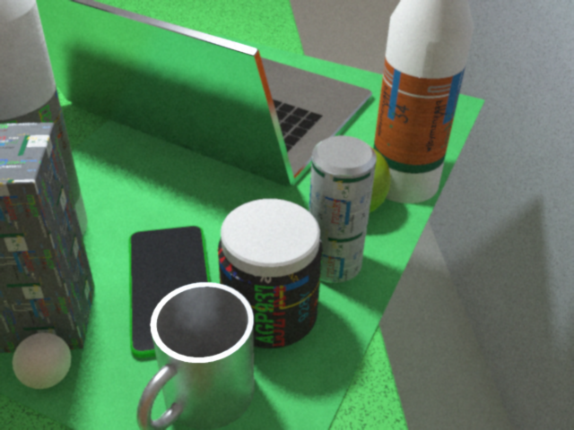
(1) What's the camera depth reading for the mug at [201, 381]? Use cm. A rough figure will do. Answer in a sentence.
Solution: The distance from the camera to the mug at [201, 381] is 46 cm.
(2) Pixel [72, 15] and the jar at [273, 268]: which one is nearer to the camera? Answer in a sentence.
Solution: Looking at pixel [72, 15] and the jar at [273, 268], what sits nearer the lens is the jar at [273, 268].
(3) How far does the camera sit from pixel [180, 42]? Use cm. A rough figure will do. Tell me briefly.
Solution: The camera sees pixel [180, 42] at a depth of 58 cm.
